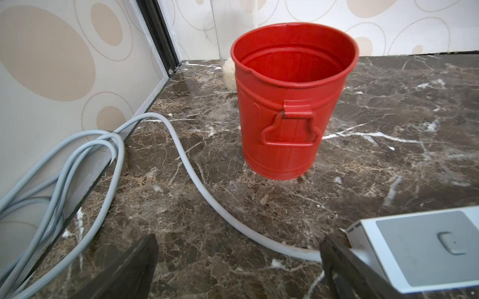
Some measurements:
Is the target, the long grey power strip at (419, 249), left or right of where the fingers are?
right
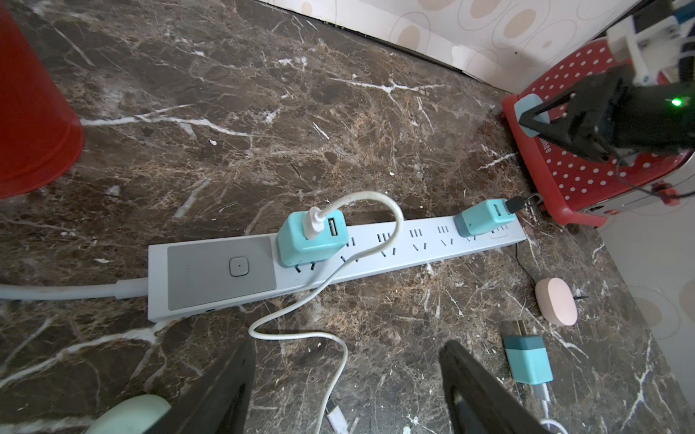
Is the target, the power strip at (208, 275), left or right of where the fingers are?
left
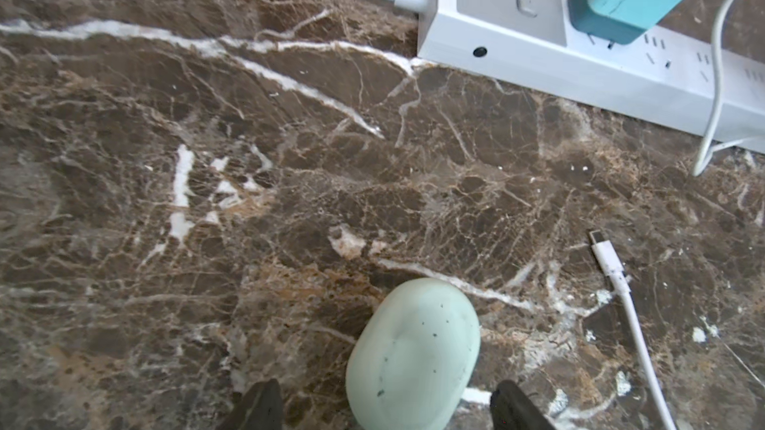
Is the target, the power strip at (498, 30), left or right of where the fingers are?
right
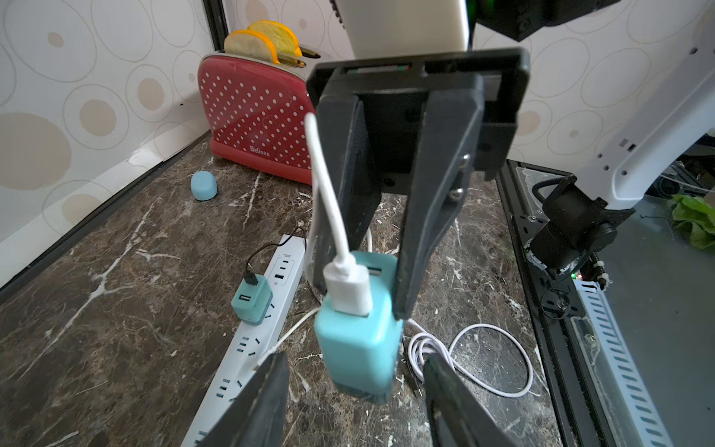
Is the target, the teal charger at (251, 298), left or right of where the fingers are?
left
